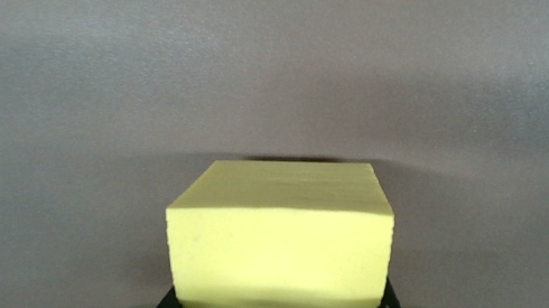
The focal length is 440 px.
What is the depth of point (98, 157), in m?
0.199
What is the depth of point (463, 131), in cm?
19.3
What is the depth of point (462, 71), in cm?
18.9
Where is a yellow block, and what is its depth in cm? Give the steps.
Location: (280, 245)
Edges: (174, 279), (384, 279)
Apparent size = 384 - 174 = 210 px
Real size ≈ 6.0 cm
Depth = focal length · real size / apparent size = 440 · 6.0 / 210 = 12.6 cm
